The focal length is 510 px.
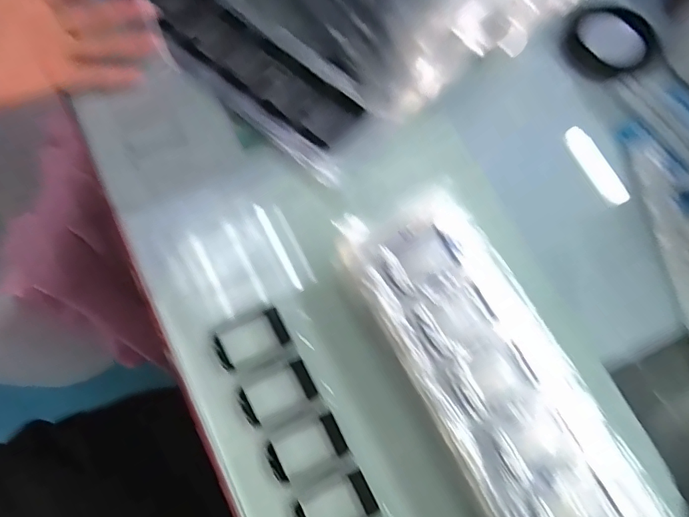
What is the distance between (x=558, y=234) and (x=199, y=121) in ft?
1.317

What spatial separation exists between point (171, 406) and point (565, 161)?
494 mm

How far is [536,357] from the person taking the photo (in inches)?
12.05

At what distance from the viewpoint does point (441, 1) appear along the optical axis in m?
0.349

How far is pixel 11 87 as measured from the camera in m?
0.369

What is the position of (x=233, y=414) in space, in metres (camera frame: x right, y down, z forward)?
(-0.074, 0.104, 0.326)

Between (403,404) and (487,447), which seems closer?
(487,447)

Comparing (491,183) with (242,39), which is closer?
(242,39)

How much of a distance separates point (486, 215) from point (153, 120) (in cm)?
37.5

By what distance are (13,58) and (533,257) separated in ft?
1.724

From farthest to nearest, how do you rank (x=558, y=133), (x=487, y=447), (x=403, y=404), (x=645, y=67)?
(x=558, y=133), (x=645, y=67), (x=403, y=404), (x=487, y=447)

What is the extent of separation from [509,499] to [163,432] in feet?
1.252

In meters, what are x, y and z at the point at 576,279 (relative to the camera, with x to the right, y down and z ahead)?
(0.254, 0.025, 0.583)

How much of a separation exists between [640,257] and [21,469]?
2.169ft

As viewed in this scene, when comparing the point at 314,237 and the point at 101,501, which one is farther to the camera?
the point at 101,501

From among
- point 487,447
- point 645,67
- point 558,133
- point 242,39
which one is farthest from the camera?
point 558,133

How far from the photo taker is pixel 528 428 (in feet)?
0.955

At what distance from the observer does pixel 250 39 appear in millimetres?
425

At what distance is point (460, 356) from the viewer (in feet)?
0.974

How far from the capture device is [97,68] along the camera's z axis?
395mm

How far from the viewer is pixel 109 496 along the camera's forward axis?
0.490 meters

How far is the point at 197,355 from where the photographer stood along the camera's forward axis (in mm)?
340

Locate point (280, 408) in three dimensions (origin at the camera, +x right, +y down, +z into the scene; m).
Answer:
(-0.043, 0.101, 0.332)
